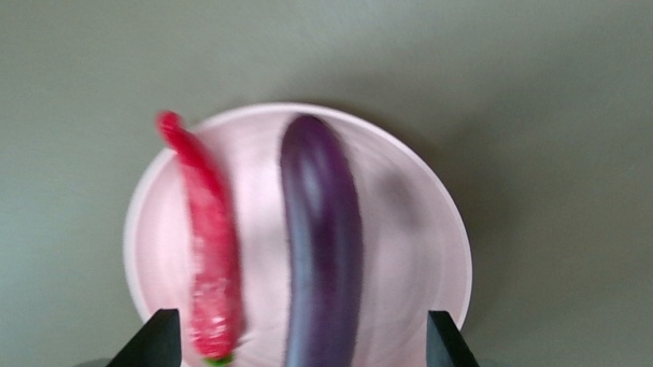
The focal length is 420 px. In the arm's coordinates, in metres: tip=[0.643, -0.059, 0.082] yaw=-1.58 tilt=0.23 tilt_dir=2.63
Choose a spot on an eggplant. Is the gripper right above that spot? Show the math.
Eggplant: pixel (320, 266)
Where the gripper would land: (320, 261)
Error right in the picture ≈ -0.001 m
Error up in the picture ≈ -0.003 m
Picture right, in the arm's axes = (cos(yaw), sin(yaw)) = (cos(-1.58), sin(-1.58)) = (-0.009, -1.000)
Picture up, in the arm's axes = (-sin(yaw), cos(yaw)) = (1.000, -0.009)
Move = error right × picture right + error up × picture up = -0.001 × (-0.009, -1.000) + (-0.003) × (1.000, -0.009) = (-0.003, 0.001) m
Target = tip + move = (0.643, -0.059) + (-0.003, 0.001) = (0.640, -0.058) m
Distance to move = √((-0.003)² + 0.001²) = 0.003 m
Lined up (within 0.02 m)? 0.003 < 0.02, so yes
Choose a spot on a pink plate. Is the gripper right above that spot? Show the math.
Pink plate: pixel (414, 222)
Where the gripper would land: (320, 261)
Error right in the picture ≈ 0.048 m
Error up in the picture ≈ 0.005 m
Picture right, in the arm's axes = (cos(yaw), sin(yaw)) = (cos(-1.58), sin(-1.58)) = (-0.009, -1.000)
Picture up, in the arm's axes = (-sin(yaw), cos(yaw)) = (1.000, -0.009)
Move = error right × picture right + error up × picture up = 0.048 × (-0.009, -1.000) + 0.005 × (1.000, -0.009) = (0.005, -0.048) m
Target = tip + move = (0.643, -0.059) + (0.005, -0.048) = (0.648, -0.107) m
Distance to move = √(0.005² + (-0.048)²) = 0.048 m
Lined up (within 0.02 m)? 0.048 ≥ 0.02, so no
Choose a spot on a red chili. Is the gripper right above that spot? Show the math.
Red chili: pixel (207, 255)
Where the gripper would land: (320, 261)
Error right in the picture ≈ -0.069 m
Error up in the picture ≈ -0.011 m
Picture right, in the arm's axes = (cos(yaw), sin(yaw)) = (cos(-1.58), sin(-1.58)) = (-0.009, -1.000)
Picture up, in the arm's axes = (-sin(yaw), cos(yaw)) = (1.000, -0.009)
Move = error right × picture right + error up × picture up = -0.069 × (-0.009, -1.000) + (-0.011) × (1.000, -0.009) = (-0.010, 0.069) m
Target = tip + move = (0.643, -0.059) + (-0.010, 0.069) = (0.633, 0.010) m
Distance to move = √((-0.010)² + 0.069²) = 0.070 m
Lined up (within 0.02 m)? 0.070 ≥ 0.02, so no
